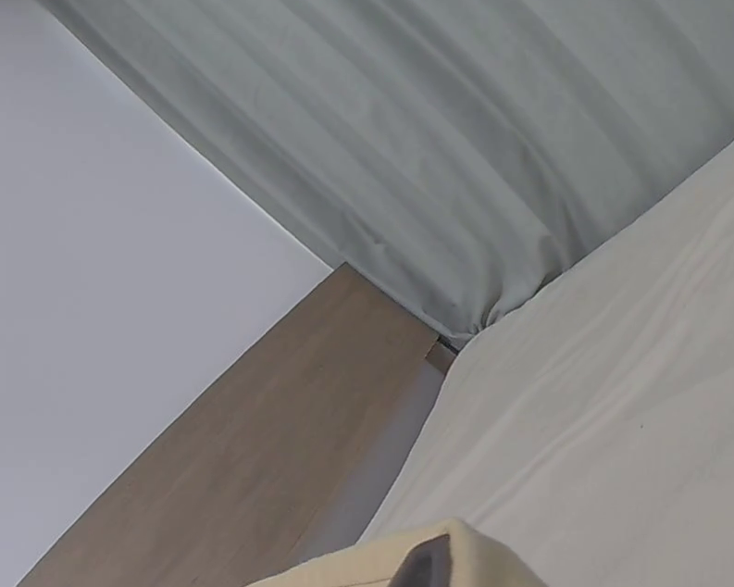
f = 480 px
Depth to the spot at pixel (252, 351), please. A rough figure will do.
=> 1.2 metres
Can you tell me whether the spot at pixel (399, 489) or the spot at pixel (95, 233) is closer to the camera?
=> the spot at pixel (399, 489)
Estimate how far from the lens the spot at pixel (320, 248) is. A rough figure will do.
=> 1.6 metres
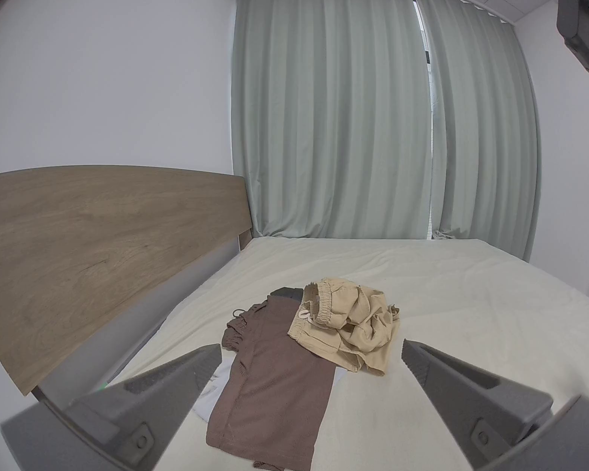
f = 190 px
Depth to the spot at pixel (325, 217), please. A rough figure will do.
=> 1.5 metres
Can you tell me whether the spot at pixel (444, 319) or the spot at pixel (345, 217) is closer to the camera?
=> the spot at pixel (444, 319)
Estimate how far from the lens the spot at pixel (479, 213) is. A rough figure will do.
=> 1.3 metres
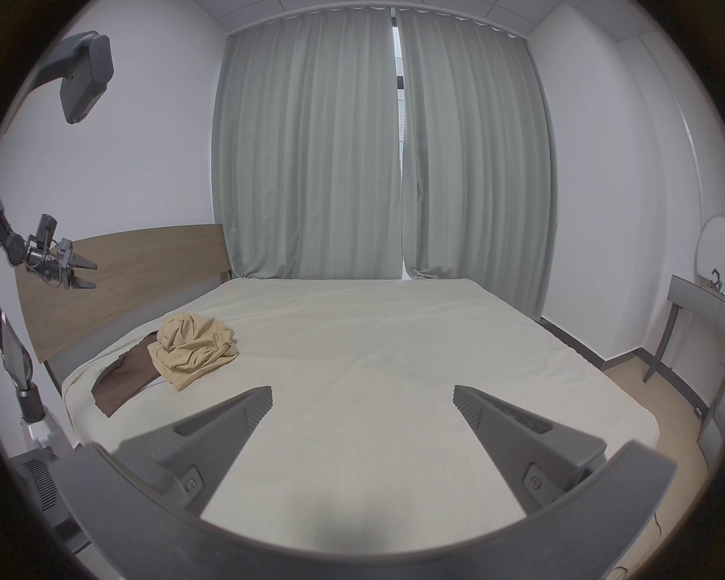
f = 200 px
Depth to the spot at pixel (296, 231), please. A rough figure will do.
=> 1.4 metres
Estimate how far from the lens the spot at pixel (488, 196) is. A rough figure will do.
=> 1.2 metres
